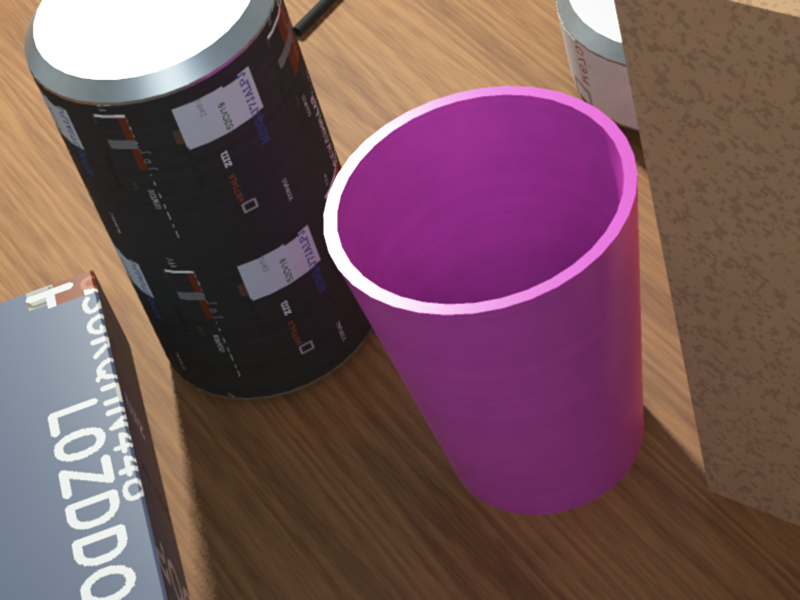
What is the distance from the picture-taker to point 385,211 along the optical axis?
0.50m

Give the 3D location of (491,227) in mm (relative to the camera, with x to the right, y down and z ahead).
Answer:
(24, -19, 522)

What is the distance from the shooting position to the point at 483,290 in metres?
0.53

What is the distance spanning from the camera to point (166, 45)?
0.49 metres

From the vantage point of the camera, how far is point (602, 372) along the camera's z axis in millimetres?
483

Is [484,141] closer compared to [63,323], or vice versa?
[484,141]

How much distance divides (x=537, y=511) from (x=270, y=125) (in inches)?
4.75

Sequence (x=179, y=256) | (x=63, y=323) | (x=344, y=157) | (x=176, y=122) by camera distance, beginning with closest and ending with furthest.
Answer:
1. (x=176, y=122)
2. (x=179, y=256)
3. (x=63, y=323)
4. (x=344, y=157)

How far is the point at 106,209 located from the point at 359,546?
11.0 centimetres

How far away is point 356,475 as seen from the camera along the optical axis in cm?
54.4

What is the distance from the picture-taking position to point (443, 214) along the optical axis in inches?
20.29

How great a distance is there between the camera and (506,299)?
0.45 m

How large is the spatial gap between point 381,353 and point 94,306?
0.268 ft

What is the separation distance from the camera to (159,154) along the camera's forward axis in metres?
0.50

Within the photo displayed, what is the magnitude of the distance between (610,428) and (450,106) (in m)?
0.09

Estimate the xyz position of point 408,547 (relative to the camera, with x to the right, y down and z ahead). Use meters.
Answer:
(0.002, 0.064, 0.524)

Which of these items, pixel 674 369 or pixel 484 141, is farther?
pixel 674 369
